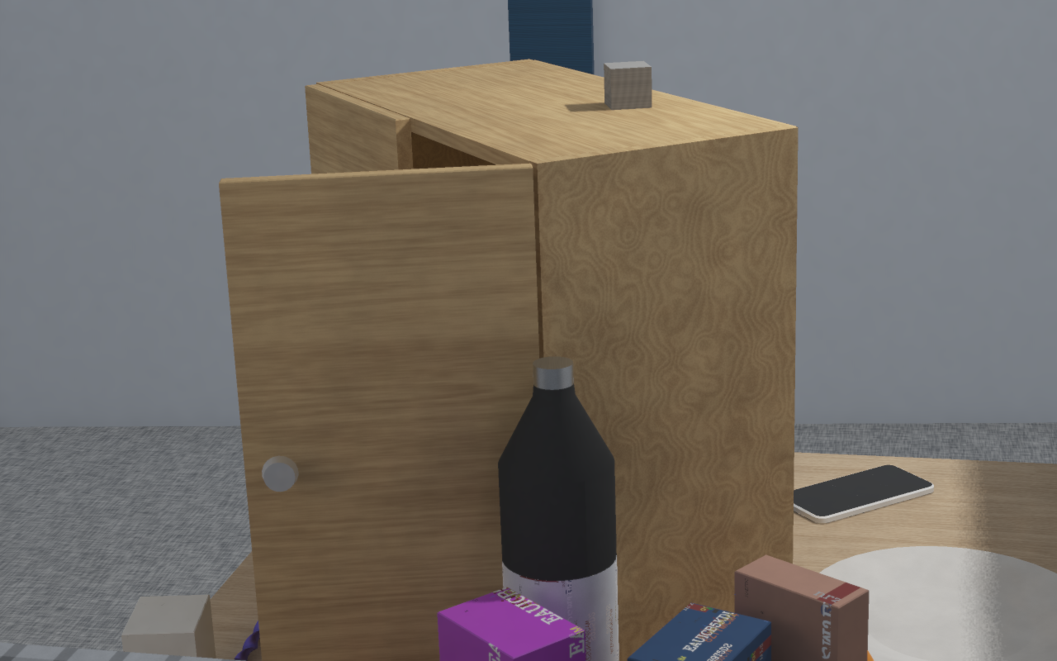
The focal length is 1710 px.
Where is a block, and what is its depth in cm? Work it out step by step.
Location: (628, 85)
Opposite edges: (605, 86), (651, 84)
Span in the image = sqrt((651 - 605)^2 + (86 - 84)^2) = 46 px
Real span ≈ 4.0 cm
Depth = focal length * real span / span in the image = 1710 * 4.0 / 46 = 148.7 cm
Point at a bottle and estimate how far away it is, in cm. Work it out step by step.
Location: (561, 511)
Opposite edges: (500, 510), (615, 507)
Span in the image = sqrt((615 - 500)^2 + (510 - 507)^2) = 115 px
Real span ≈ 8.6 cm
Depth = focal length * real span / span in the image = 1710 * 8.6 / 115 = 127.9 cm
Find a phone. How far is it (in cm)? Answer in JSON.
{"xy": [858, 493], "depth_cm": 177.5}
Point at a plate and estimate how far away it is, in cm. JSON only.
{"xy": [954, 605], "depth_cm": 153.6}
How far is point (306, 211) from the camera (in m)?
1.268
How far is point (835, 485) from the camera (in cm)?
179.8
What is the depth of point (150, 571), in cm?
366.6
